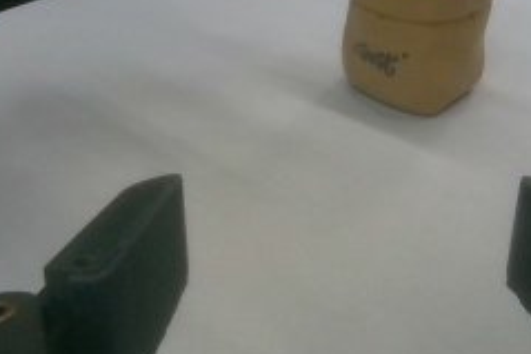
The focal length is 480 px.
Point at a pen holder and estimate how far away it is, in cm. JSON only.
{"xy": [416, 25], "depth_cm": 24.8}
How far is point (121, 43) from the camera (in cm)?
39.3
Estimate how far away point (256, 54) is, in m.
0.360
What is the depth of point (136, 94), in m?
0.330
